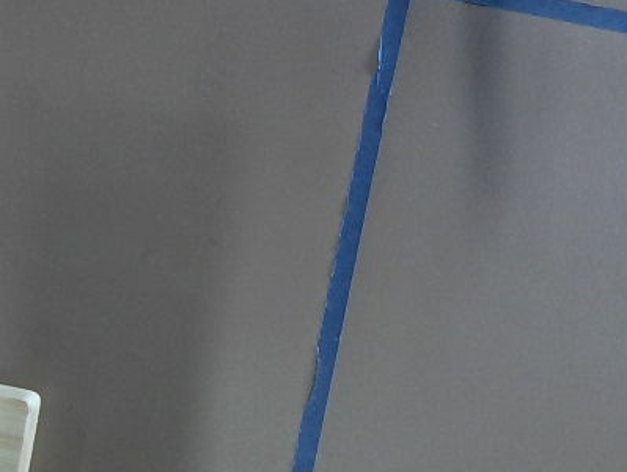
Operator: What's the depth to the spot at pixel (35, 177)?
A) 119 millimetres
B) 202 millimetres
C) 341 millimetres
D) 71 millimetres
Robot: C) 341 millimetres
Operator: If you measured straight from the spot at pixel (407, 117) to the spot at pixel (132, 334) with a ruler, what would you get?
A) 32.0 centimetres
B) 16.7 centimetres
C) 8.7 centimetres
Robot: B) 16.7 centimetres
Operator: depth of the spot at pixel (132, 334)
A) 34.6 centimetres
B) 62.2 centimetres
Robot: A) 34.6 centimetres
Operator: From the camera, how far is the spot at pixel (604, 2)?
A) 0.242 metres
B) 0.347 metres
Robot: B) 0.347 metres
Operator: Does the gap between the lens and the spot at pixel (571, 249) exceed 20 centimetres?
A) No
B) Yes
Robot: B) Yes
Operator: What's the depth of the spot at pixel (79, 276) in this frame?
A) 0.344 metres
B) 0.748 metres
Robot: A) 0.344 metres
